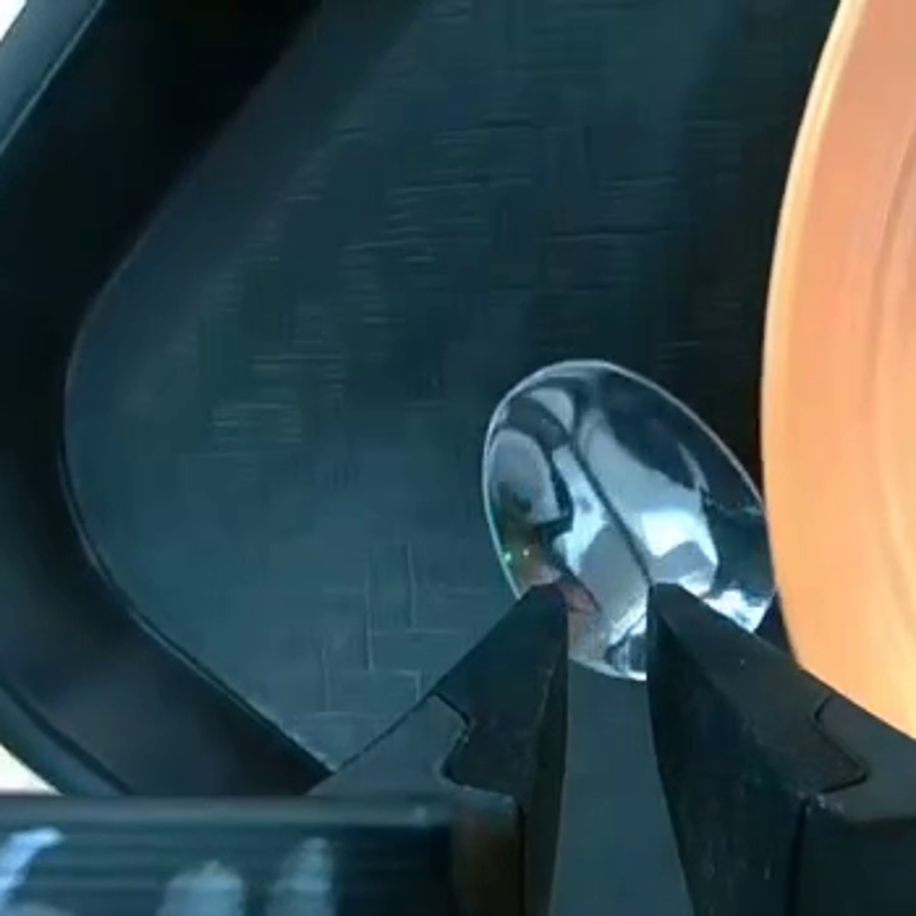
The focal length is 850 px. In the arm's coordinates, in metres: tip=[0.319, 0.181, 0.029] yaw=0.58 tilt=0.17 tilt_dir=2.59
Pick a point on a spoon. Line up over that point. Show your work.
Spoon: pixel (624, 527)
Going straight down, the gripper lands at: (613, 561)
Gap right in the picture ≈ 0.002 m
Gap up in the picture ≈ 0.005 m
Picture right, in the arm's axes = (cos(yaw), sin(yaw)) = (cos(0.58), sin(0.58)) = (0.836, 0.548)
Picture up, in the arm's axes = (-sin(yaw), cos(yaw)) = (-0.548, 0.836)
Move = gap right * picture right + gap up * picture up = 0.002 * (0.836, 0.548) + 0.005 * (-0.548, 0.836) = (-0.001, 0.005) m
Target = tip + move = (0.319, 0.181) + (-0.001, 0.005) = (0.318, 0.186) m
Length of the move = sqrt((-0.001)^2 + 0.005^2) = 0.005 m
Lined up before moving (within 0.02 m)? 0.005 < 0.02, so yes
